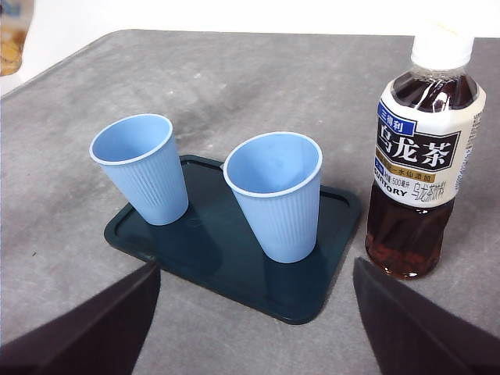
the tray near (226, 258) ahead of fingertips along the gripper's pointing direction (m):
0.206
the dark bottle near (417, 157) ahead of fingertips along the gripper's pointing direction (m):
0.108
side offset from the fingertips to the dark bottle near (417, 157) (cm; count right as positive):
10.0
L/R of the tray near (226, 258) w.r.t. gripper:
left
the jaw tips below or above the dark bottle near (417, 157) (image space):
below
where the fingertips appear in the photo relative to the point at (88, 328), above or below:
above
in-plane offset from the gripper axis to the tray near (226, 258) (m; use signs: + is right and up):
-0.031, -0.128
